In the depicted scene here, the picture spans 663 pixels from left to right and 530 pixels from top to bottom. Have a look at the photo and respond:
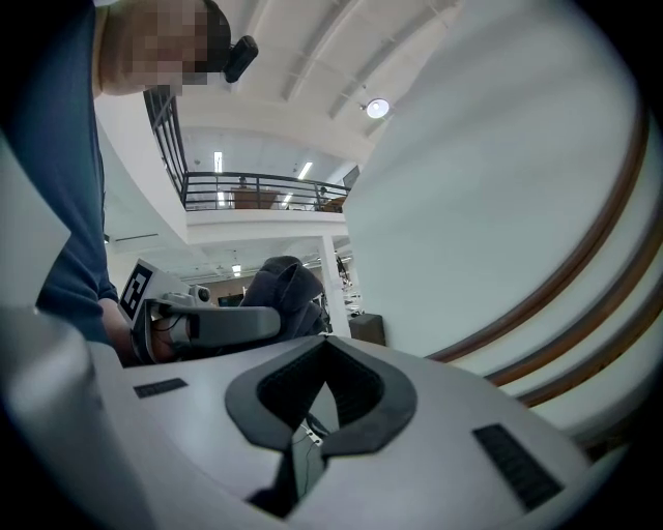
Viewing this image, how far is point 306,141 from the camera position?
131.85 inches

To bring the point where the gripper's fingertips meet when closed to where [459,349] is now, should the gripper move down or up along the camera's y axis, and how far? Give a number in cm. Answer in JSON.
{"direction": "down", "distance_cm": 31.3}

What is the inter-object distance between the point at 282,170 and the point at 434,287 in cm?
604.7

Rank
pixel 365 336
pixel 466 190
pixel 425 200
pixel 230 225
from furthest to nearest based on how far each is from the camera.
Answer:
pixel 230 225, pixel 365 336, pixel 425 200, pixel 466 190

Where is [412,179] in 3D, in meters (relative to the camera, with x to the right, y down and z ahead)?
(0.371, -0.383, 0.626)

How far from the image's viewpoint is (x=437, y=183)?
1.769 feet

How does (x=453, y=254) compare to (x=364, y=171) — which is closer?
(x=453, y=254)

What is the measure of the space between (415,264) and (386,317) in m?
0.362

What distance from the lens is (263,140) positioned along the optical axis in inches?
139.88

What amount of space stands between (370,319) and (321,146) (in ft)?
14.460

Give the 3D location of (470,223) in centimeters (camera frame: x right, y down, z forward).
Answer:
(52.0, -14.9, 46.5)

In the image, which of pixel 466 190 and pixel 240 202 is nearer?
pixel 466 190

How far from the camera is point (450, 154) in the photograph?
46.4 centimetres

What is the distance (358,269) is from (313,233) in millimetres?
2077

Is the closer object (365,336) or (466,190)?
(466,190)

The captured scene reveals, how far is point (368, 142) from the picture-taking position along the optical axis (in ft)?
14.953

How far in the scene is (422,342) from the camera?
0.684 m

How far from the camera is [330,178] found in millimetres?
5982

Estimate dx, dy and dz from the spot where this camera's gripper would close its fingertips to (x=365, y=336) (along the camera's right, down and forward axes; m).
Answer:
(0.194, 0.367, 0.720)

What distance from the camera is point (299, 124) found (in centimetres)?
321.5

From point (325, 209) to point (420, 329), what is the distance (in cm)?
369.6

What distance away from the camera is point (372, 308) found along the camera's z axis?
942 millimetres

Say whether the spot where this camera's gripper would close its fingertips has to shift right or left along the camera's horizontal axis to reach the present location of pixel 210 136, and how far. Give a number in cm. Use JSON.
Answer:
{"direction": "left", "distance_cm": 316.0}

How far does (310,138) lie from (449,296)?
4557 millimetres

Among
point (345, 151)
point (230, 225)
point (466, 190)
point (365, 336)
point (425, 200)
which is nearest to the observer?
point (466, 190)

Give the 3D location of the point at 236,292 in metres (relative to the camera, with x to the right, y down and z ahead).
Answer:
(-3.922, 1.228, 5.820)

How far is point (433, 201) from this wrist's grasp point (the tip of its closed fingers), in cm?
71.0
